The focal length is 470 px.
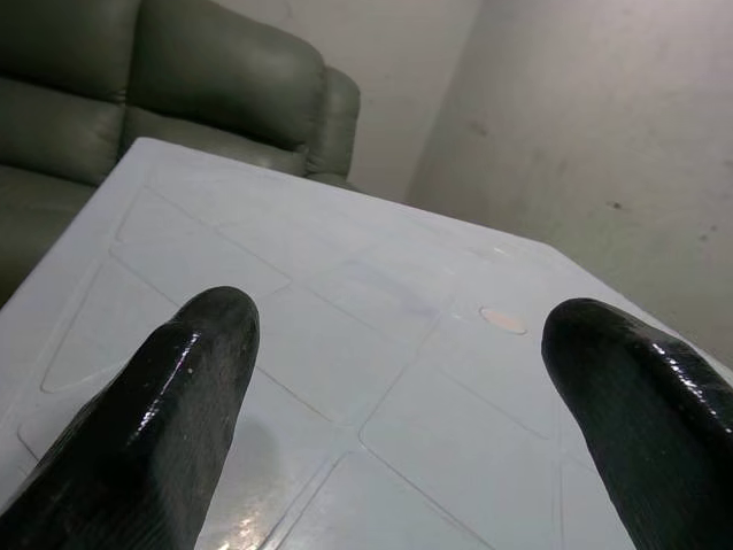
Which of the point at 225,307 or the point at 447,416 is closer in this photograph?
the point at 225,307

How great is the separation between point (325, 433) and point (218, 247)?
22.6 cm

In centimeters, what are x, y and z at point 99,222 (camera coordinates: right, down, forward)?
(-21.8, -4.3, 38.2)

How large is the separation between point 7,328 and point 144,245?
0.465ft

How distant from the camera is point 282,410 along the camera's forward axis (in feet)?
0.821

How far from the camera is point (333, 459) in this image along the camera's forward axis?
0.231 metres

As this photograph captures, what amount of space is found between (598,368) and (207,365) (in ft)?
0.222

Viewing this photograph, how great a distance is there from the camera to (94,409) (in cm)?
6.2

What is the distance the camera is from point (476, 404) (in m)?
0.321

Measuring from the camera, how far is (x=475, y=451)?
0.895 ft

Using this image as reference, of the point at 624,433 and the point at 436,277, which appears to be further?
the point at 436,277

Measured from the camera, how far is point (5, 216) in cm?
88.6

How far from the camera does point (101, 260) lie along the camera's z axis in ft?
1.078

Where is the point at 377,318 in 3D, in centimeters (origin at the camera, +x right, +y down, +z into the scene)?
(1.0, 3.7, 39.1)

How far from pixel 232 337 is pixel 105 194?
42.5 cm

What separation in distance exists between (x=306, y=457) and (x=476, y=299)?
12.99 inches

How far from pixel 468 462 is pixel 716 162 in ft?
3.025

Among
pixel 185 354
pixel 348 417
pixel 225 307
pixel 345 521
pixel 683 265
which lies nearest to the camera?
pixel 185 354

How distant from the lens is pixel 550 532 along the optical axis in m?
0.234

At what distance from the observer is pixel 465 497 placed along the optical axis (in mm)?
237

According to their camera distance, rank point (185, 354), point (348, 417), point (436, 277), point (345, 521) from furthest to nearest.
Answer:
1. point (436, 277)
2. point (348, 417)
3. point (345, 521)
4. point (185, 354)

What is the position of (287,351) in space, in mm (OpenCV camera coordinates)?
(-51, 50, 303)

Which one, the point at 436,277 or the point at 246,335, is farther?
the point at 436,277
